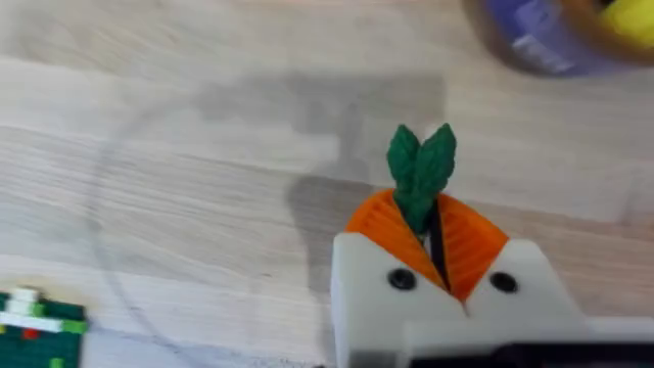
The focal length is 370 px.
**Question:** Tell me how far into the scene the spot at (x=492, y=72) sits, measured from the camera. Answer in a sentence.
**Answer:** I'd say 25.1 centimetres.

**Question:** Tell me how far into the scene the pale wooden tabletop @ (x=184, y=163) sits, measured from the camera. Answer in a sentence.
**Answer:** I'd say 26.2 centimetres.

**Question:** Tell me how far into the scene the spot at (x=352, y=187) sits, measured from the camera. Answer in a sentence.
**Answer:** I'd say 26.4 centimetres.

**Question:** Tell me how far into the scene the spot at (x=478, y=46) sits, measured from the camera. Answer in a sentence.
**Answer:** I'd say 24.8 centimetres.

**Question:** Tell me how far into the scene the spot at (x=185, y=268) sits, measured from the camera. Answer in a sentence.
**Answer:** I'd say 27.3 centimetres.

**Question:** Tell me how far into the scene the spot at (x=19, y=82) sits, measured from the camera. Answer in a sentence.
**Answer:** I'd say 25.3 centimetres.

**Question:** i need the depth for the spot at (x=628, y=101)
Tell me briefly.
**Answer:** Estimated at 25.3 centimetres.

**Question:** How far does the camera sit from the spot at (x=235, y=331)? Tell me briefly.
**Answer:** Somewhere near 27.9 centimetres.

